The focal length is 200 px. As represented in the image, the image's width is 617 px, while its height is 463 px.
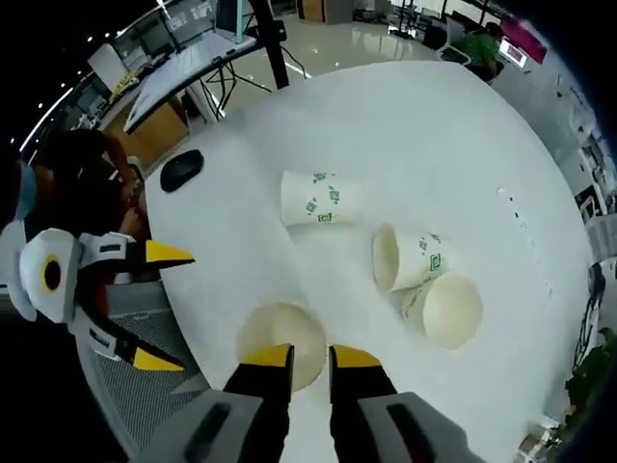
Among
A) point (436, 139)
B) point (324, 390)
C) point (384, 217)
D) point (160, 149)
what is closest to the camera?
point (324, 390)

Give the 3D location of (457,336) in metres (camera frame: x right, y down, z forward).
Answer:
(0.133, 0.081, 0.133)

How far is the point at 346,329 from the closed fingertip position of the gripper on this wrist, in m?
0.112

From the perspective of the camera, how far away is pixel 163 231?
0.285 m

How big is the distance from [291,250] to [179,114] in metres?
1.796

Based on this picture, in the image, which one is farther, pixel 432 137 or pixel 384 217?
pixel 432 137

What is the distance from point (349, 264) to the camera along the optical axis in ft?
0.799

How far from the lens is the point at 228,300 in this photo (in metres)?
0.246

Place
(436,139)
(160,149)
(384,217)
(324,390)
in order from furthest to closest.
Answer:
(160,149)
(436,139)
(384,217)
(324,390)

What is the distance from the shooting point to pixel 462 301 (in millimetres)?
143

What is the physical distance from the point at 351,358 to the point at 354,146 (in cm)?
29.7

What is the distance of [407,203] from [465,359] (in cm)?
24.7

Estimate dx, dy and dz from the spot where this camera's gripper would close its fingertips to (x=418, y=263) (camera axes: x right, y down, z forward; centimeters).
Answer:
(9.4, -3.8, 4.6)

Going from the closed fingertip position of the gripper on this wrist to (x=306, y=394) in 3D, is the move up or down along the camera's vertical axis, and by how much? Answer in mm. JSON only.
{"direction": "down", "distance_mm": 132}

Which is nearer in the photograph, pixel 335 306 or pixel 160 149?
pixel 335 306

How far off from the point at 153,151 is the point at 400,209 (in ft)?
6.116

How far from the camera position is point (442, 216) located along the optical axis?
0.810 ft

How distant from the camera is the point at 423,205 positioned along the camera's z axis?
0.253 m

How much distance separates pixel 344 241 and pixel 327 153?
14.2cm

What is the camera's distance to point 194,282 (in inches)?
10.09

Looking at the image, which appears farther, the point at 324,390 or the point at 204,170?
the point at 204,170

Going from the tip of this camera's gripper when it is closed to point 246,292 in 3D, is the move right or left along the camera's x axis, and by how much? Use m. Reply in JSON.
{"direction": "left", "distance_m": 0.092}

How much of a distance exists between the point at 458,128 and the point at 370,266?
1.216ft

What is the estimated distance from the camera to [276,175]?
28.6 centimetres

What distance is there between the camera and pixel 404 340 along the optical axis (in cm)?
21.3

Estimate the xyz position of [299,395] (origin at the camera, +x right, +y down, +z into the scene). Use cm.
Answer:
(-1.2, 19.1, 20.7)

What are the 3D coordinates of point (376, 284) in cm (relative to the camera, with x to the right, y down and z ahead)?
(8.2, 4.6, 23.5)
